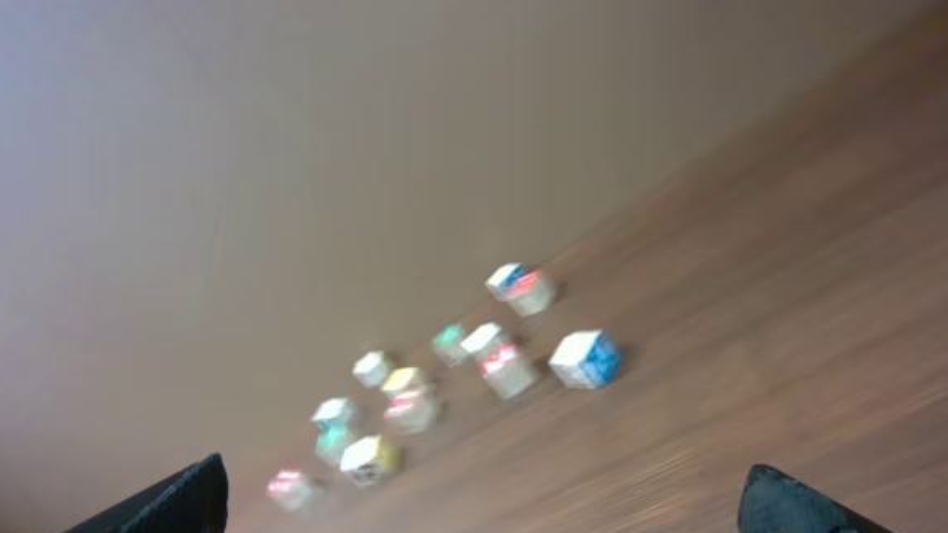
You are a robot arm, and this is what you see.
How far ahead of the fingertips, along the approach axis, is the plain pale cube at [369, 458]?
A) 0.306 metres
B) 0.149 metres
A
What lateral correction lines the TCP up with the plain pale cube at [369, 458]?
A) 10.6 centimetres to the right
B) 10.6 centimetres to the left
B
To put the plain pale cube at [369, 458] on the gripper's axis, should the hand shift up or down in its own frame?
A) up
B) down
B
